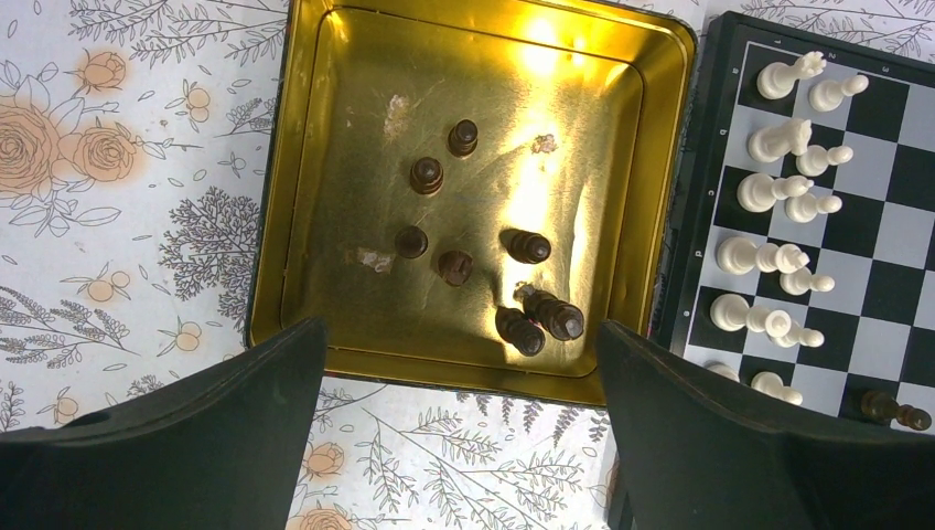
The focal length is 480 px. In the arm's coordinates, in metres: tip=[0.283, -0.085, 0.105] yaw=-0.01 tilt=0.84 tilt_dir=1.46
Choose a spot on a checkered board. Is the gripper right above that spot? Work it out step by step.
Checkered board: at (868, 243)
Spot straight below the gripper: (444, 300)
Gap right in the image ≈ 0.227 m
Gap up in the image ≈ 0.030 m
Image right, in the arm's axes = (cos(yaw), sin(yaw)) = (cos(-0.01), sin(-0.01)) = (1.000, -0.010)
Image up, in the arm's axes = (-sin(yaw), cos(yaw)) = (0.010, 1.000)
Move = gap right × image right + gap up × image up = 0.227 × (1.000, -0.010) + 0.030 × (0.010, 1.000) = (0.227, 0.028) m
New position = tip + move = (0.283, -0.085) + (0.227, 0.028) = (0.510, -0.057) m
Distance to move = √(0.227² + 0.028²) = 0.229 m
Lined up (within 0.02 m)? 0.229 ≥ 0.02, so no
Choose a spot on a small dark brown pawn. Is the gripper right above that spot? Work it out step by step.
Small dark brown pawn: at (520, 334)
Spot straight below the gripper: (444, 300)
Gap right in the image ≈ 0.031 m
Gap up in the image ≈ -0.011 m
Image right, in the arm's axes = (cos(yaw), sin(yaw)) = (cos(-0.01), sin(-0.01)) = (1.000, -0.010)
Image up, in the arm's axes = (-sin(yaw), cos(yaw)) = (0.010, 1.000)
Move = gap right × image right + gap up × image up = 0.031 × (1.000, -0.010) + (-0.011) × (0.010, 1.000) = (0.031, -0.011) m
New position = tip + move = (0.283, -0.085) + (0.031, -0.011) = (0.314, -0.096) m
Distance to move = √(0.031² + (-0.011)²) = 0.033 m
Lined up (within 0.02 m)? 0.033 ≥ 0.02, so no
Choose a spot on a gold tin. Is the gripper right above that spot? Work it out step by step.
Gold tin: at (562, 72)
Spot straight below the gripper: (444, 300)
Gap right in the image ≈ 0.060 m
Gap up in the image ≈ 0.117 m
Image right, in the arm's axes = (cos(yaw), sin(yaw)) = (cos(-0.01), sin(-0.01)) = (1.000, -0.010)
Image up, in the arm's axes = (-sin(yaw), cos(yaw)) = (0.010, 1.000)
Move = gap right × image right + gap up × image up = 0.060 × (1.000, -0.010) + 0.117 × (0.010, 1.000) = (0.061, 0.116) m
New position = tip + move = (0.283, -0.085) + (0.061, 0.116) = (0.344, 0.031) m
Distance to move = √(0.061² + 0.116²) = 0.131 m
Lined up (within 0.02 m)? 0.131 ≥ 0.02, so no
